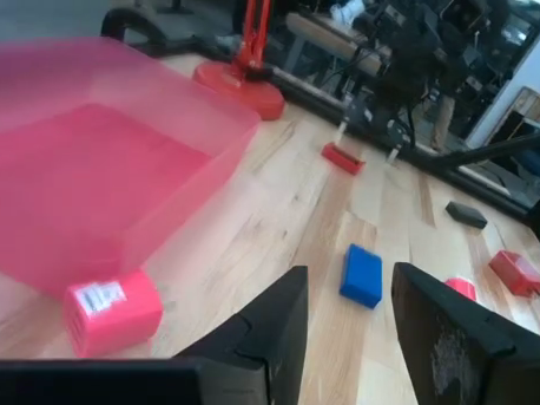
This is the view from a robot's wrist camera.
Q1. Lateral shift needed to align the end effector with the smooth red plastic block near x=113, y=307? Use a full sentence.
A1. The lateral shift required before the jaws line up with the smooth red plastic block near x=113, y=307 is 4.6 inches left.

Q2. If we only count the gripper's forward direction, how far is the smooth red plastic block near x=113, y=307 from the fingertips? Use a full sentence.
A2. Projected onto the approach axis, the distance from the fingertips to the smooth red plastic block near x=113, y=307 comes to 2.8 inches.

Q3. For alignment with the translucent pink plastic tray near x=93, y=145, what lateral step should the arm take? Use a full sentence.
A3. Laterally, the translucent pink plastic tray lies away from the gripper tips by 8.7 inches left.

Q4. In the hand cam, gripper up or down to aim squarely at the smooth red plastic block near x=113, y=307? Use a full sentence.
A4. As shown by the wrist cam, the gripper reaches the smooth red plastic block near x=113, y=307 in aim by moving down.

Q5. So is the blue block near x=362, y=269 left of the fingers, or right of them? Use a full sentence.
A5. To line up with the blue block near x=362, y=269, the gripper must shift right.

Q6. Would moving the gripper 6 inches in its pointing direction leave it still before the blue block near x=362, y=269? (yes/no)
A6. Yes.

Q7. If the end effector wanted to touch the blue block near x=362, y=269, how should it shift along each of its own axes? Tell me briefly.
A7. Move 1.1 inches right, 4.5 inches down and 8.7 inches forward.

